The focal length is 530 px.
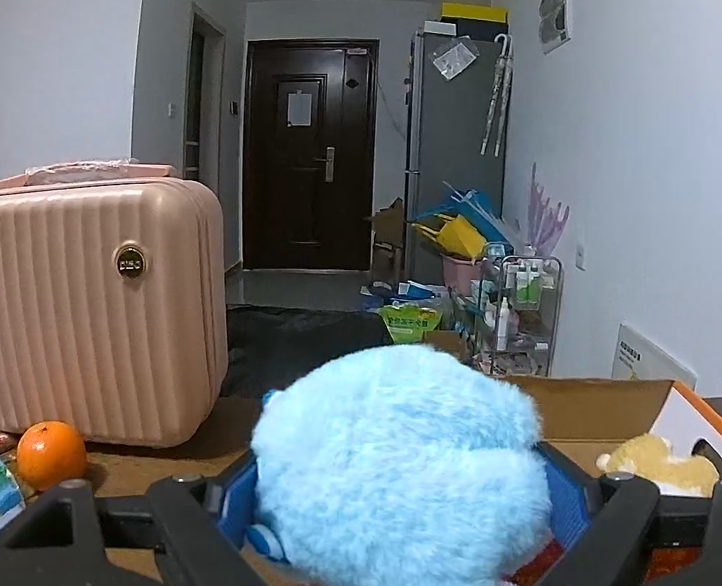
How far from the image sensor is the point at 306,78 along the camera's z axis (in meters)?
4.438

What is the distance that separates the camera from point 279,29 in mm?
4289

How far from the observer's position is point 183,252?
40.2cm

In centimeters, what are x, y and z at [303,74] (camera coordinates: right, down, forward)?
(-54.5, -196.2, 443.0)

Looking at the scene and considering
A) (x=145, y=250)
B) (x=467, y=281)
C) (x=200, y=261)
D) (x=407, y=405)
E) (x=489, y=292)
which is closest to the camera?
(x=407, y=405)

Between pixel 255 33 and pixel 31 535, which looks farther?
pixel 255 33

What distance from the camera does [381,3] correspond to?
420.9 centimetres

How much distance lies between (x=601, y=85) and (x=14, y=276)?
177.5 centimetres

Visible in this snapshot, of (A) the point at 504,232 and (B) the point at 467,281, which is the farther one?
(B) the point at 467,281

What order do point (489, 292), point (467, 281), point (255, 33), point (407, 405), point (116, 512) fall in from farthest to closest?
point (255, 33), point (467, 281), point (489, 292), point (407, 405), point (116, 512)

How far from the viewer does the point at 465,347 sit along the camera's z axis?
227.8 cm

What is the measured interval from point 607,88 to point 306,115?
3.404 meters

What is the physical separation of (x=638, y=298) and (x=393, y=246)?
2.948 meters

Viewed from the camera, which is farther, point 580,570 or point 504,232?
point 504,232

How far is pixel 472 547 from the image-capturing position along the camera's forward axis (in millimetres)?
106

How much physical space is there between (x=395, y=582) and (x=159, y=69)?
122.39 inches

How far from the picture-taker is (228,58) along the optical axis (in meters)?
3.961

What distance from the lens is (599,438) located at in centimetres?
46.6

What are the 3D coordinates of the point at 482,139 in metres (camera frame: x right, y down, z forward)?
(0.684, -0.889, 2.872)

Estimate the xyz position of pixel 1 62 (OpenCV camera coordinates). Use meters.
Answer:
(-2.068, -1.331, 2.254)

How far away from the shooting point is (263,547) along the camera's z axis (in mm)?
112

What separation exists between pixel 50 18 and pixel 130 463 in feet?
9.438

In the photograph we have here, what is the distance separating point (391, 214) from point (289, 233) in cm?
104.2
